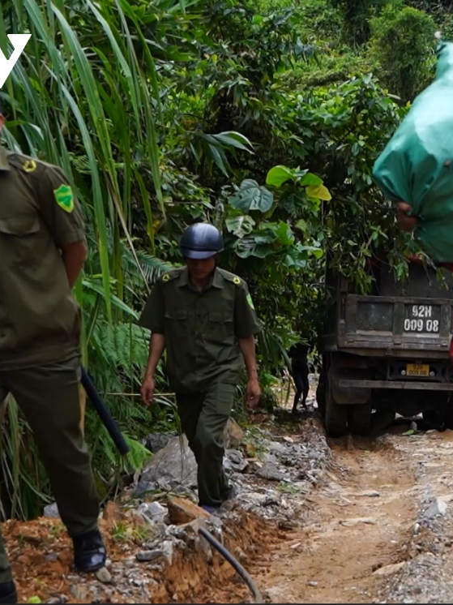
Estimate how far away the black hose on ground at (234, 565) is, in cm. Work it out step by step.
Endpoints: (202, 528), (262, 602)
Real size ≈ 42.2 cm
Size in pixels = √((262 − 202)² + (602 − 528)²) = 95 px
Focal length ≈ 1120 px
Distance = focal length × real size / size in pixels = 1120 × 42.2 / 95 = 497.5 cm
